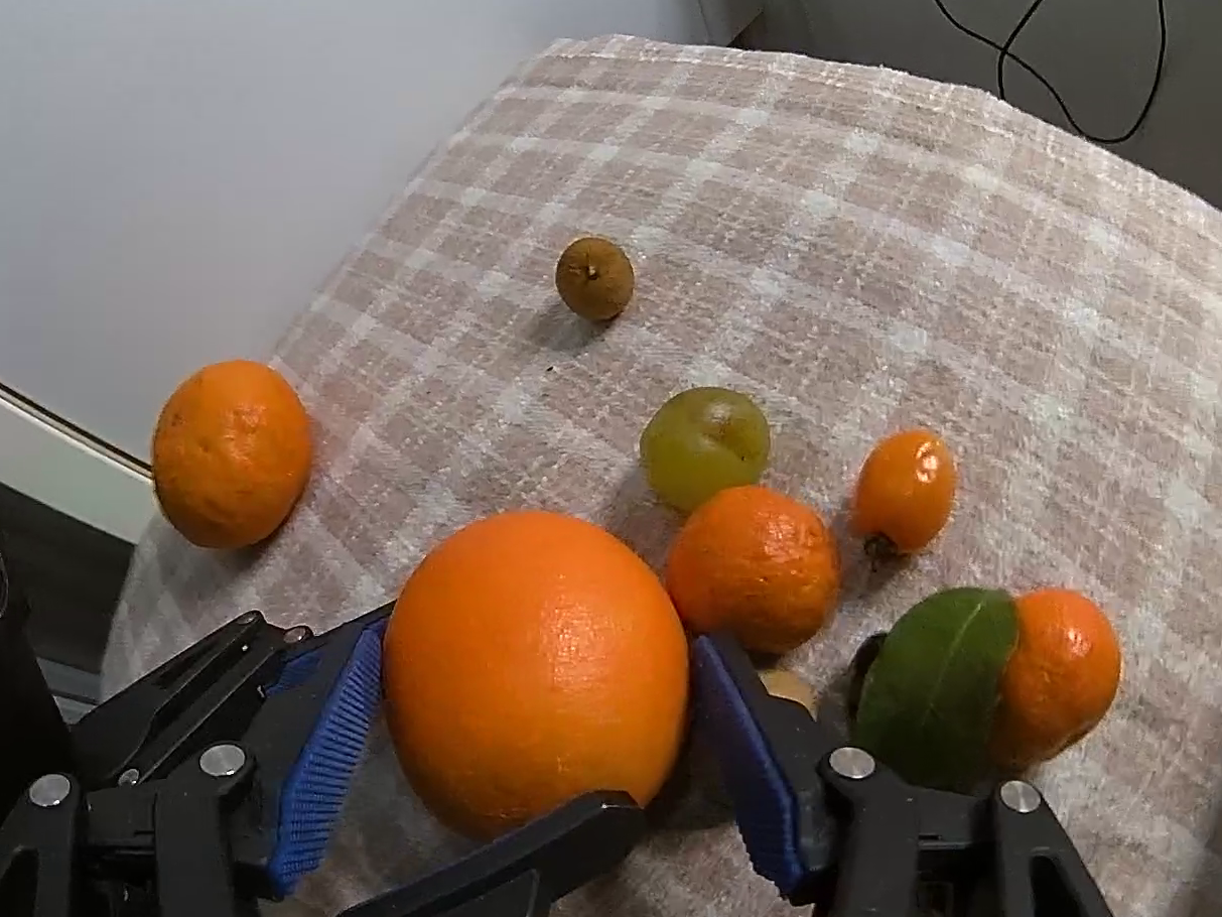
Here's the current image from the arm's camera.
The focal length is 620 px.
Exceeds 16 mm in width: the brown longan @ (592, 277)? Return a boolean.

true

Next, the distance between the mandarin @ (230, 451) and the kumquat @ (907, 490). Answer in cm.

20.5 cm

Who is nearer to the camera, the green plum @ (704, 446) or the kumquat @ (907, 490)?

the kumquat

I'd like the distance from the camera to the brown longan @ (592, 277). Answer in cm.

18.4 cm

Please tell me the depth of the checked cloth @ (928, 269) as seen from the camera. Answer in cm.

15.1 cm

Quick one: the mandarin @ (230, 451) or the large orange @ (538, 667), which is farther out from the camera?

the mandarin

